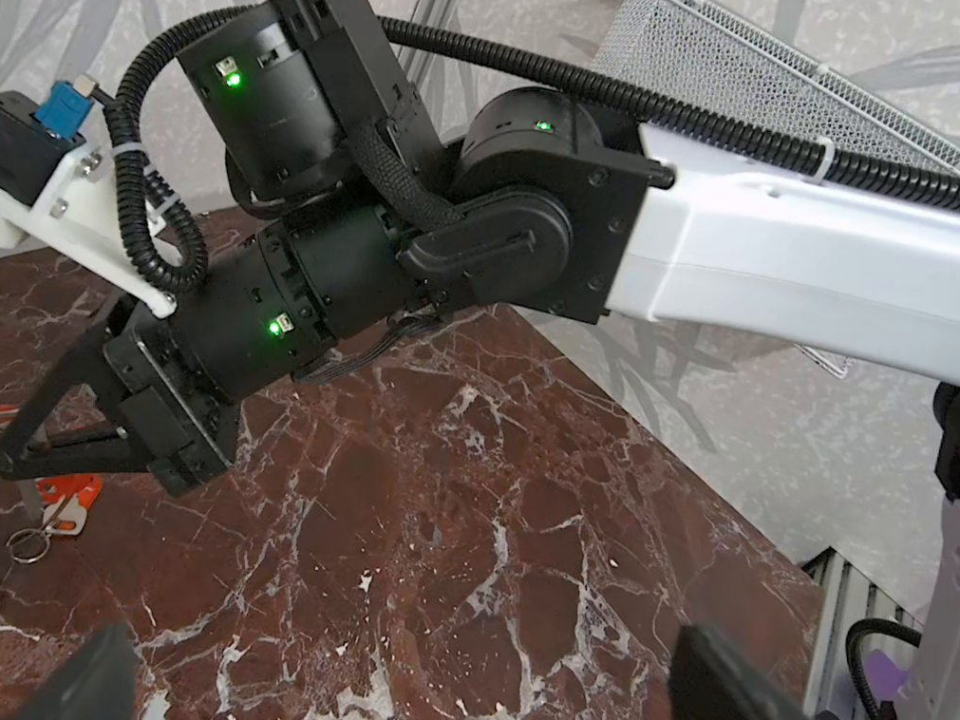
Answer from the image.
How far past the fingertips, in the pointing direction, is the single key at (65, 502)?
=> 26.8 centimetres
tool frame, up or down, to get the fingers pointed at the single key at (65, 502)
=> down
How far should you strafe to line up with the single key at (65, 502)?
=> left 22.4 centimetres
